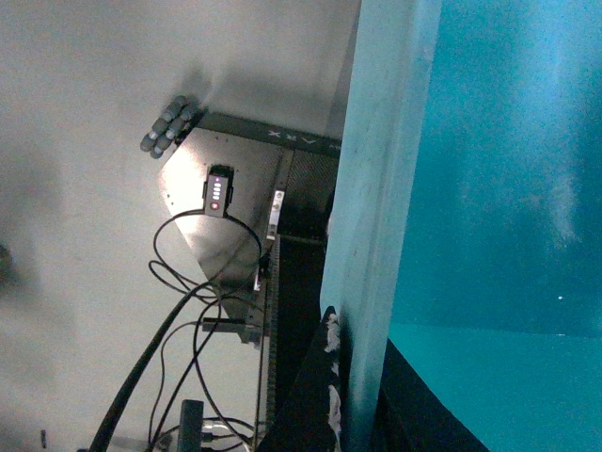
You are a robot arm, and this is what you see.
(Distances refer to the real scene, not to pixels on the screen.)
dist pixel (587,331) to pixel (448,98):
16.2 centimetres.
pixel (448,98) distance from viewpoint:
18.1 centimetres.
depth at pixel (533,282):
20.6 centimetres.
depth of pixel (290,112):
88.9 centimetres.
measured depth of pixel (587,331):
22.0 centimetres.
